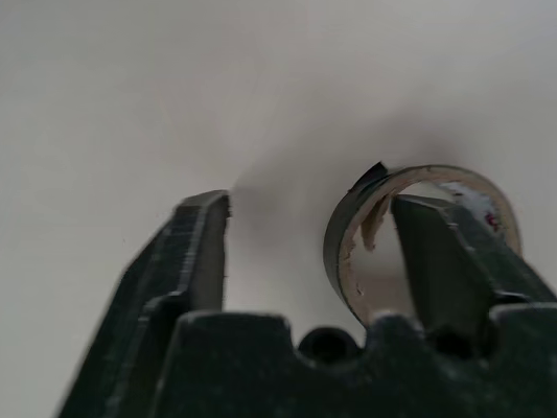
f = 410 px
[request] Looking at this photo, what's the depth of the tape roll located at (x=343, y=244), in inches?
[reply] 4.3 in
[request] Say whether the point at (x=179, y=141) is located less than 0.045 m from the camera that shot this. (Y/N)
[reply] N
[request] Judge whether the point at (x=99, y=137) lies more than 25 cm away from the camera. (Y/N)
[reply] N
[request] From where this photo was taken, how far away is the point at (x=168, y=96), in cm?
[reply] 10.6 cm
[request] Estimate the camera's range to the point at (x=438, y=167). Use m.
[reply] 0.110 m
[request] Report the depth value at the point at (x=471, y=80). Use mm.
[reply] 111 mm
